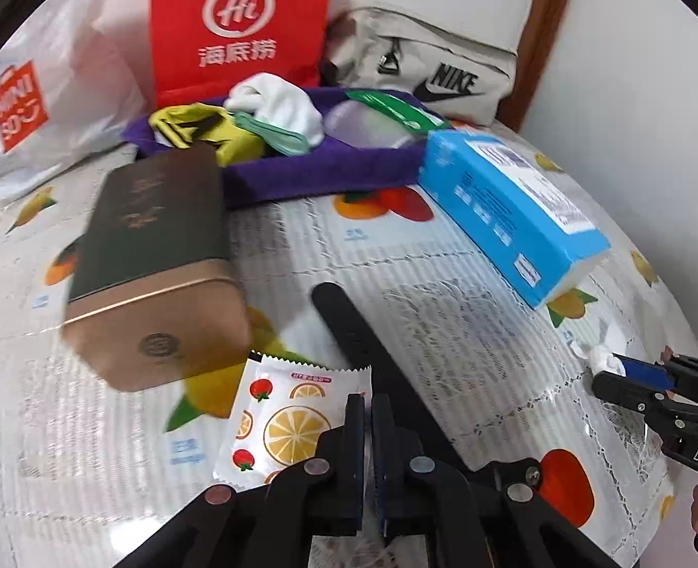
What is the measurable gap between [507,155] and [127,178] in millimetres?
280

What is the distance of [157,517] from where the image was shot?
0.089 metres

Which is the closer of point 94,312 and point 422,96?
point 94,312

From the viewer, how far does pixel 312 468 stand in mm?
70

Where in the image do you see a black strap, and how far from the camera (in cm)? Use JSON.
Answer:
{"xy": [360, 337], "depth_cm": 16.3}

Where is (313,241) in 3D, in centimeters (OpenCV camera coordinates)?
(-2.4, -2.9, 21.0)

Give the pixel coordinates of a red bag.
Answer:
(242, 28)

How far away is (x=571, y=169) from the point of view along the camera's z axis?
53.9cm

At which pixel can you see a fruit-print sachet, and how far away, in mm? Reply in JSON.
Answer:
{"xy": [278, 419], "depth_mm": 124}

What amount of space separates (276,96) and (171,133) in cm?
11.2

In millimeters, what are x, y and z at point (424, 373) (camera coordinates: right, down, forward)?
(40, 46, 156)

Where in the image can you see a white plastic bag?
(37, 110)

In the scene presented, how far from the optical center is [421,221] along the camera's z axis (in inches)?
9.57

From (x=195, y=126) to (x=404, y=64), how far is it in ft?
1.035

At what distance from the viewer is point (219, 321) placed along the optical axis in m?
0.120

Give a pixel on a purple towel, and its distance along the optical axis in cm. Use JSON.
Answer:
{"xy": [318, 171], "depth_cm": 22.5}

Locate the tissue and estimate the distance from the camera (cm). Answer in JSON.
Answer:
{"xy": [603, 359], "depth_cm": 14.7}

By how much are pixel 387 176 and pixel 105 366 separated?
0.782 ft

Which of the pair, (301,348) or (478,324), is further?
(478,324)

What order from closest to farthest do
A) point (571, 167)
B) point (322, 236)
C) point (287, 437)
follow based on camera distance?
point (287, 437) < point (322, 236) < point (571, 167)

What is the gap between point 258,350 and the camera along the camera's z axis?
153 mm

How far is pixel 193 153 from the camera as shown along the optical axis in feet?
0.524

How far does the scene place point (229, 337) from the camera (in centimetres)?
12.9
